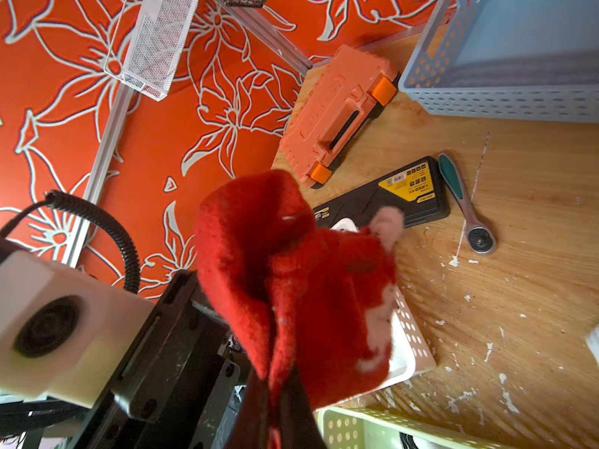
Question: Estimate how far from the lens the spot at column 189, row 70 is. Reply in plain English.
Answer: The depth of the spot at column 189, row 70 is 25.1 inches.

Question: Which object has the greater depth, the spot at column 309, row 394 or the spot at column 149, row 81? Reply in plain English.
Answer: For the spot at column 309, row 394 versus the spot at column 149, row 81, the deeper object is the spot at column 149, row 81.

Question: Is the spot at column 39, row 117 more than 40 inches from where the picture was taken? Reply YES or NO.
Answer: NO.

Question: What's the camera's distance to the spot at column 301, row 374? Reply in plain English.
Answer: The distance from the camera to the spot at column 301, row 374 is 3.5 inches.

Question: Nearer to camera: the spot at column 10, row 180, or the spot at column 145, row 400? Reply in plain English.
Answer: In the depth comparison of the spot at column 10, row 180 and the spot at column 145, row 400, the closer one is the spot at column 145, row 400.

